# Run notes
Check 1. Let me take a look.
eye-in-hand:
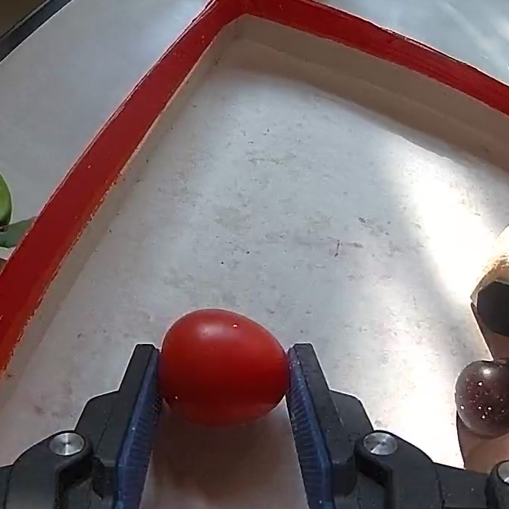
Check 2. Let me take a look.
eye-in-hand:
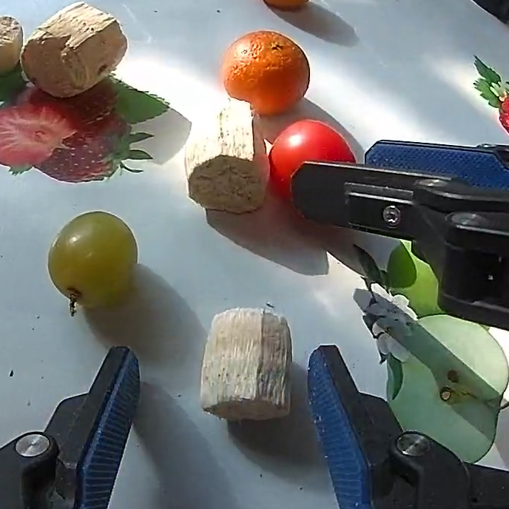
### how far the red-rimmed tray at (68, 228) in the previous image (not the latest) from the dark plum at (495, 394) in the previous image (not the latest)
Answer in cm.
14.0 cm

